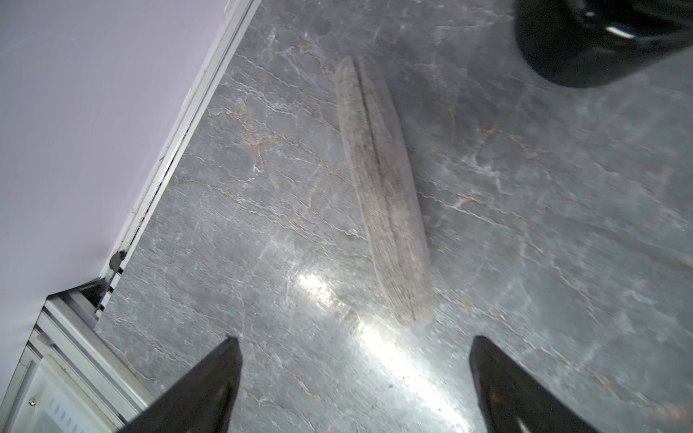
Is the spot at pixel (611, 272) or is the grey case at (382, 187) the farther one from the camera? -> The spot at pixel (611, 272).
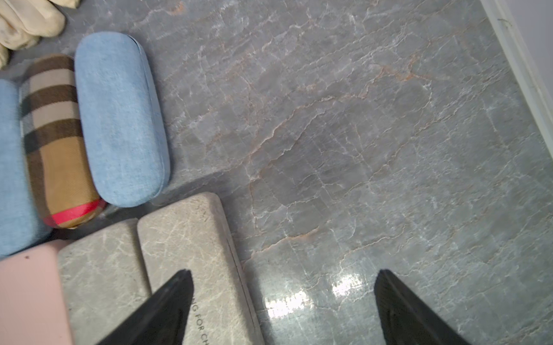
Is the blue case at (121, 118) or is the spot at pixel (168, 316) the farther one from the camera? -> The blue case at (121, 118).
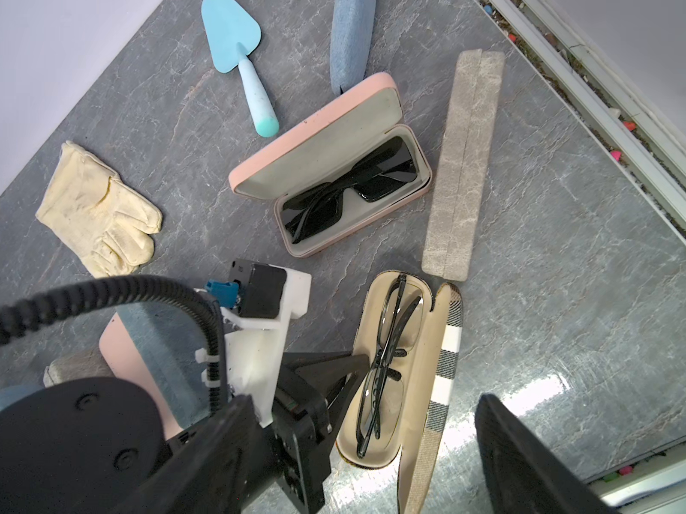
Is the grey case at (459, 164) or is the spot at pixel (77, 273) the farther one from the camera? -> The spot at pixel (77, 273).
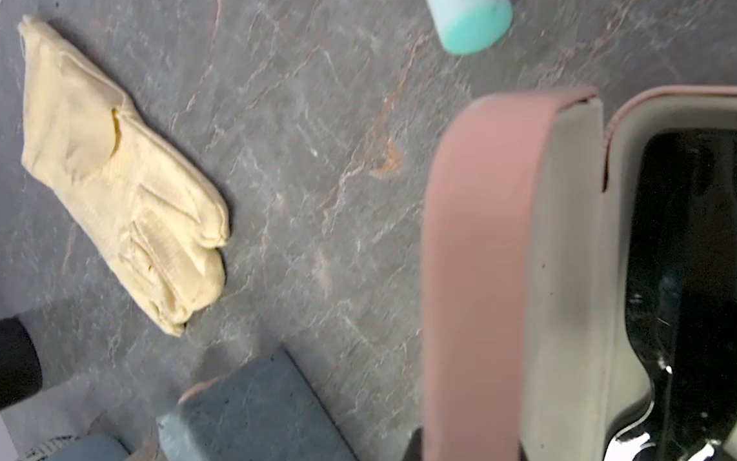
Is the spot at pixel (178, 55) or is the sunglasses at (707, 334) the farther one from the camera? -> The spot at pixel (178, 55).
